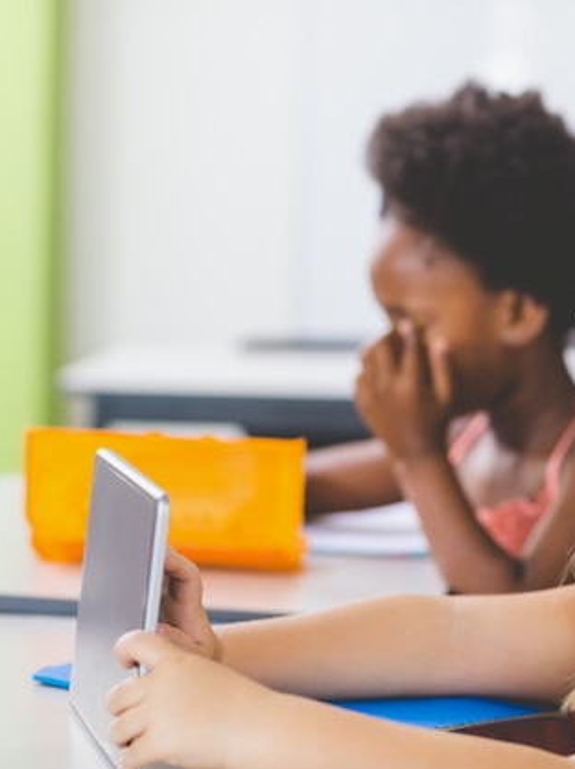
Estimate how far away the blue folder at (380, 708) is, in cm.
156.9
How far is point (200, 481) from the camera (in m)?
1.91
